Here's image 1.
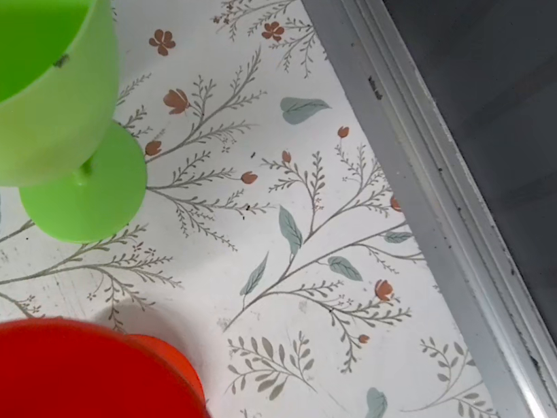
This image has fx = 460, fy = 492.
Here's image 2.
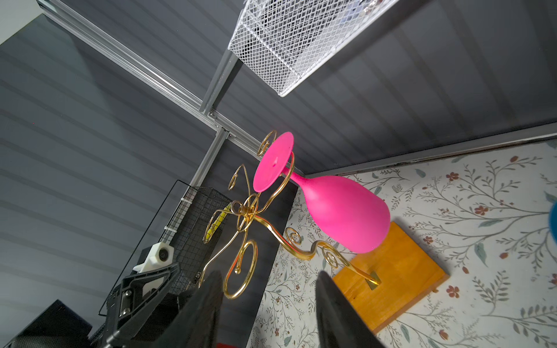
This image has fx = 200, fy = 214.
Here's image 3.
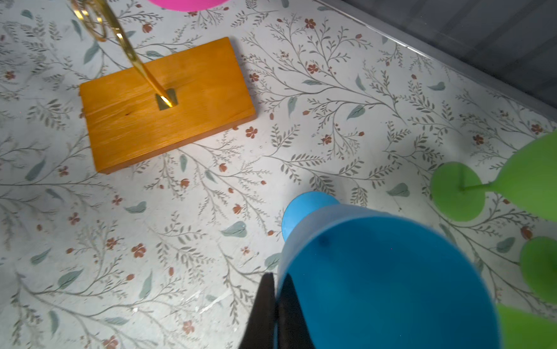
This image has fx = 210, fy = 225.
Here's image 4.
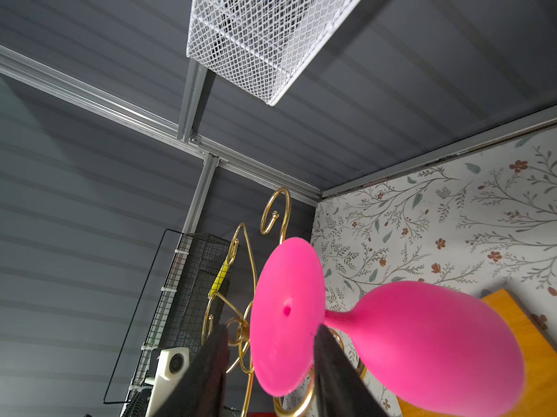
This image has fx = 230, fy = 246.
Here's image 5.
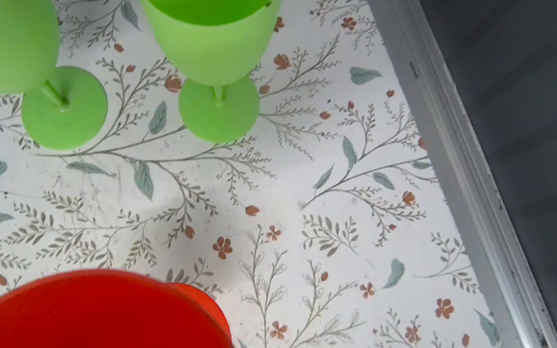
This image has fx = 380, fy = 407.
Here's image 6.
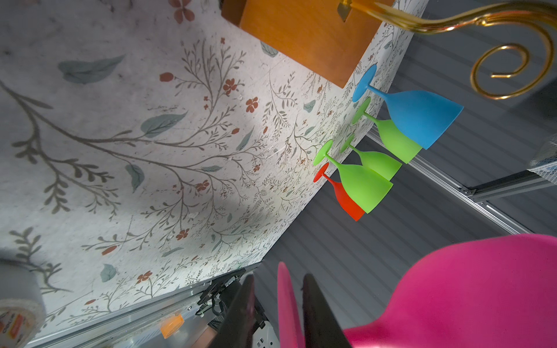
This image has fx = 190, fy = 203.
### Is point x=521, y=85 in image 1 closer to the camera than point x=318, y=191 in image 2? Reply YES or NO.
NO

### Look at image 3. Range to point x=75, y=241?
27.1 cm

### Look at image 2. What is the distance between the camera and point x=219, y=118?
70.1 cm

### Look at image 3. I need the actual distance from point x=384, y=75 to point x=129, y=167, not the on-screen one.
38.9 cm

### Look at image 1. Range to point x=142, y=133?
28.1 cm

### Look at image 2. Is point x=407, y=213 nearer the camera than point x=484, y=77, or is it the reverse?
point x=484, y=77

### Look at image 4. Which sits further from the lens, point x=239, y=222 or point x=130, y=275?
point x=239, y=222

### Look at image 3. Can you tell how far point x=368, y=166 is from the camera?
29.7 cm

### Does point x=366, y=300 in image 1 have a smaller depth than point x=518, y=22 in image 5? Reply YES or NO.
YES

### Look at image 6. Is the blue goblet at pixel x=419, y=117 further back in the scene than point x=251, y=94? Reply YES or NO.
YES

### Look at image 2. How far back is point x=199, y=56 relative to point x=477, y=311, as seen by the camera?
22.8 cm

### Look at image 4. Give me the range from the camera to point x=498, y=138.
38.5 cm

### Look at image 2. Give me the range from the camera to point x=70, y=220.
49.8 cm

